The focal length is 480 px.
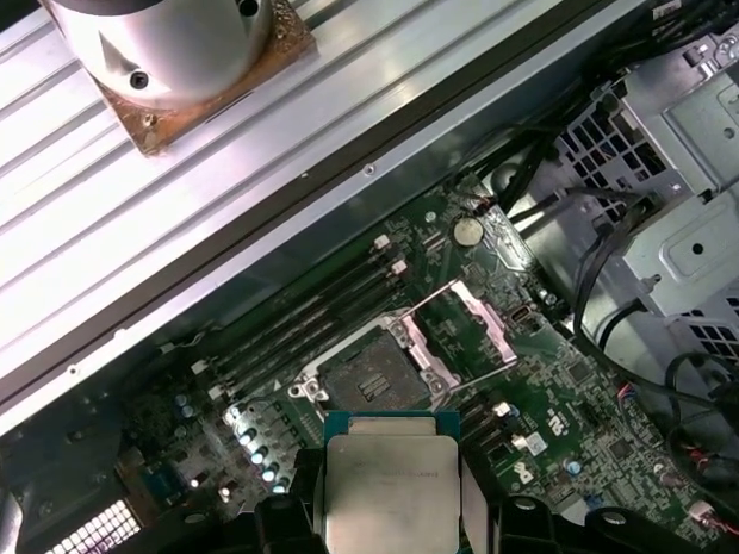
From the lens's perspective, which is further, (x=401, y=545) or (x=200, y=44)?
(x=200, y=44)

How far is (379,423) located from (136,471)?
22.9 cm

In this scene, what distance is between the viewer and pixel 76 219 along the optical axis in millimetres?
354

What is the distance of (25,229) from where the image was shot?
1.157 feet

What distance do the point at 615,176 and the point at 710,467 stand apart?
0.676ft

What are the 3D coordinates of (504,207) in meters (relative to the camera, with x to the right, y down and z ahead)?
(0.098, -0.050, 0.343)

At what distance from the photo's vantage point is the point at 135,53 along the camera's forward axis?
0.300 m

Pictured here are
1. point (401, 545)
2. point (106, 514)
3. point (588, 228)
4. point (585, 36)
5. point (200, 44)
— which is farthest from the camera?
point (588, 228)

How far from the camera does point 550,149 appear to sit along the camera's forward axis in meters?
0.346

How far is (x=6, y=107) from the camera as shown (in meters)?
0.361

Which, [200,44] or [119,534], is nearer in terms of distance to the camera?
[119,534]

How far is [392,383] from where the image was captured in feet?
1.053

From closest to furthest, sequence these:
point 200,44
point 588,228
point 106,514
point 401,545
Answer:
point 401,545 → point 106,514 → point 200,44 → point 588,228

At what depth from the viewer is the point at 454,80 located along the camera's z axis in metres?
0.186

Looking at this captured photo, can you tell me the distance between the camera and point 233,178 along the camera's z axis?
35.6 cm

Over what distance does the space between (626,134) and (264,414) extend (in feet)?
0.926

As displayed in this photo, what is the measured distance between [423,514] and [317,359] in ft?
0.607

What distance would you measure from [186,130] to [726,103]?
1.135 feet

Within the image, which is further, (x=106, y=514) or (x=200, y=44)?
(x=200, y=44)

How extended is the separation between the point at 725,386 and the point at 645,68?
18.8 centimetres

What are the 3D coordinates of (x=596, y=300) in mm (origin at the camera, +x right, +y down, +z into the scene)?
(165, 17, 343)

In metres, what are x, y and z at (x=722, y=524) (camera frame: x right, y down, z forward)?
(0.233, 0.164, 0.310)

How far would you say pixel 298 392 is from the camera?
1.058 feet
